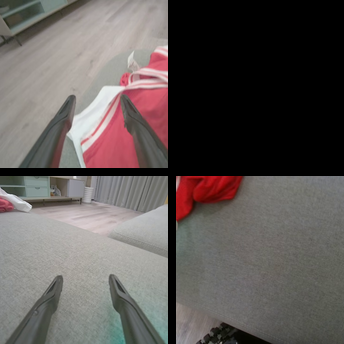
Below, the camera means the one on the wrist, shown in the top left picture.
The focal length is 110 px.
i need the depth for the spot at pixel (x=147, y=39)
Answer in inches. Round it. 37 inches.
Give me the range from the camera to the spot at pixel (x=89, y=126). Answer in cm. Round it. 17 centimetres.
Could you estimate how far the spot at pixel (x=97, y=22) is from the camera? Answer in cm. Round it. 145 centimetres.
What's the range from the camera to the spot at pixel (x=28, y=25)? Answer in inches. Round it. 57 inches.
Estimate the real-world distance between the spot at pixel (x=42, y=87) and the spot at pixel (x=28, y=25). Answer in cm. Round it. 99 centimetres.
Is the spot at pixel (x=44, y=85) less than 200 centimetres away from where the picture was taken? Yep.
